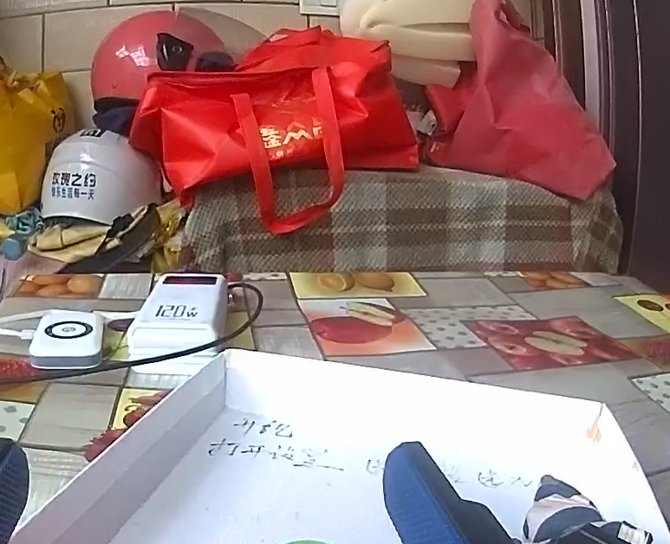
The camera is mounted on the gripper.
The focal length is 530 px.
Between pixel (x=589, y=365) and the white tray near (x=125, y=450), which is nearer the lens? -> The white tray near (x=125, y=450).
Guess how far the counter near (x=541, y=346) is from the lens. (in cm) A rough figure will do. -> About 48 centimetres.
How far do you reckon pixel (x=37, y=206) is from the counter near (x=541, y=346) (cm)? A rough figure will do. -> About 77 centimetres.
is the camera less than 200 centimetres away from pixel (x=478, y=106)
(Y/N) -> Y.
Estimate the camera's range to pixel (x=189, y=441). (in cm) A rough figure will do. -> About 28 centimetres.
Which would the camera see as farther away: pixel (x=463, y=351) or pixel (x=37, y=206)? -> Pixel (x=37, y=206).
Please report the distance between the lens and pixel (x=647, y=255). (in cm) A rough figure will do. -> About 87 centimetres.
